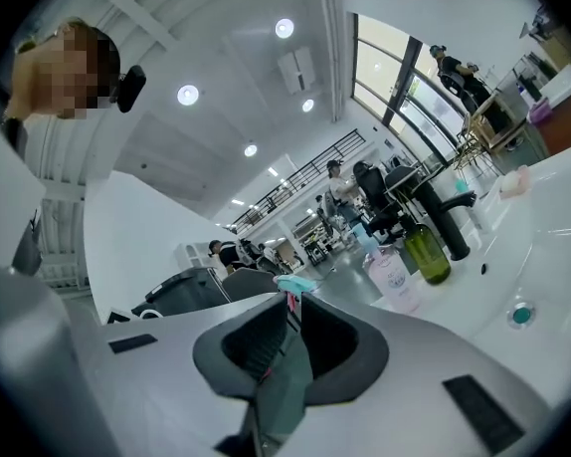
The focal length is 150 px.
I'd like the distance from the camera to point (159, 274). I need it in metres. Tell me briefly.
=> From the viewpoint of this photo, point (159, 274) is 1.91 metres away.
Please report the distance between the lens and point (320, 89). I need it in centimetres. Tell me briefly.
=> From the viewpoint of this photo, point (320, 89) is 383 centimetres away.
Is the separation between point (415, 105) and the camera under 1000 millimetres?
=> Nope.
